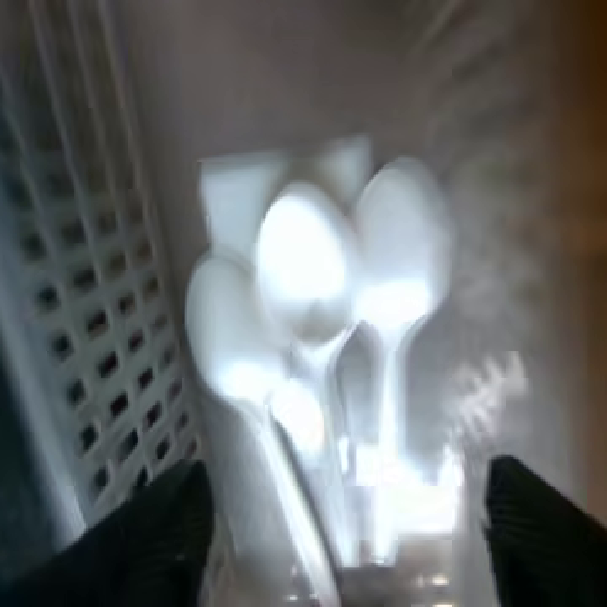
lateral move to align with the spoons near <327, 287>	left 5 mm
